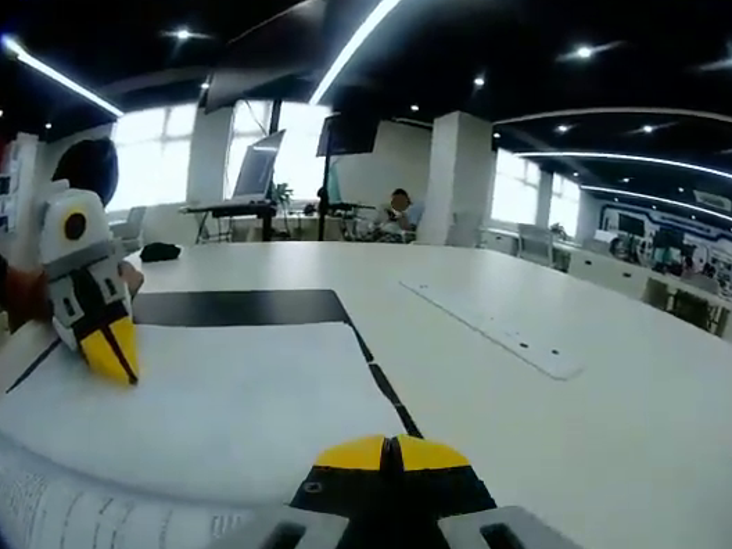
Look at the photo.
In terms of distance to the camera, which is greater: the grey inset strip at x=497, y=325 or the blank page at x=205, y=401? Tell me briefly.
Answer:
The grey inset strip is farther.
How far does the big white table at x=607, y=415 lie from the point of view of this shot? Report lengths in m. Round it. Tell me briefly.
Answer:
Around 0.14 m.
What's the distance from my viewpoint to the spot at x=302, y=153? Report lengths in m. Round it. Tell me briefly.
Answer:
Estimated at 4.23 m.
Next: depth of the spot at x=210, y=150 minus depth of the spot at x=338, y=308. Report lengths in m. Round it. Tell me briefly.
Answer:
The gap is 3.53 m.
